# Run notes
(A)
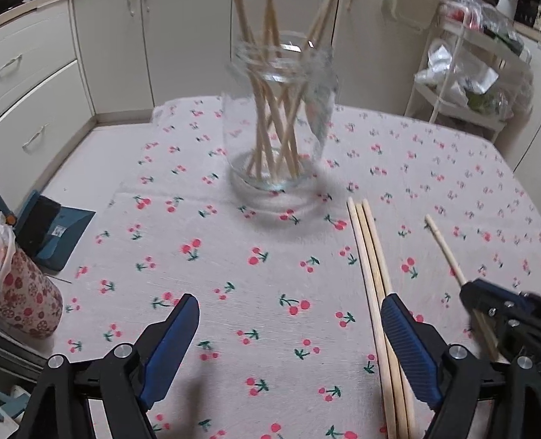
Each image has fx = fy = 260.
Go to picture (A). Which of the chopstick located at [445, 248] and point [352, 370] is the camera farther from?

The chopstick located at [445, 248].

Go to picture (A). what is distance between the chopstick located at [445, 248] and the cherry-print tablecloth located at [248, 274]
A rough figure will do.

About 18 cm.

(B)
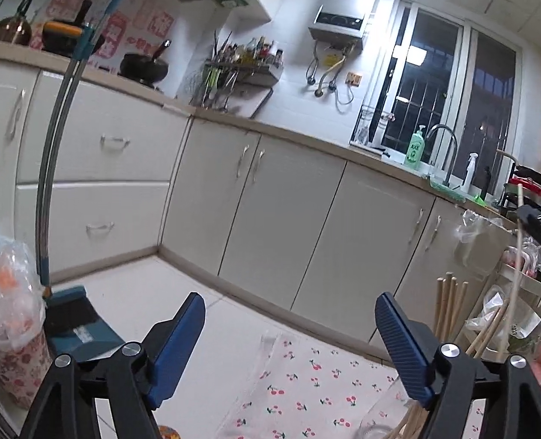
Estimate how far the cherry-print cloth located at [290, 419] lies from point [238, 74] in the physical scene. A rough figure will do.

About 189 cm.

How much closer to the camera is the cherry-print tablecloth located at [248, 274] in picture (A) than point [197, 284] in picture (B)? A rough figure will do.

111 cm.

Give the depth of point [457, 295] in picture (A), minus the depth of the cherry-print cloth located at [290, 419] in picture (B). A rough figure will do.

-5 cm.

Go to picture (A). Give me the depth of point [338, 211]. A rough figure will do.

About 23 cm.

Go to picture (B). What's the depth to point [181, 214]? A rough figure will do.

About 133 cm.

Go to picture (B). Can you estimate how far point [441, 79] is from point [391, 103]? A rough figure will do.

About 49 cm.

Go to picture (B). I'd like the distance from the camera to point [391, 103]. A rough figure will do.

About 157 cm.

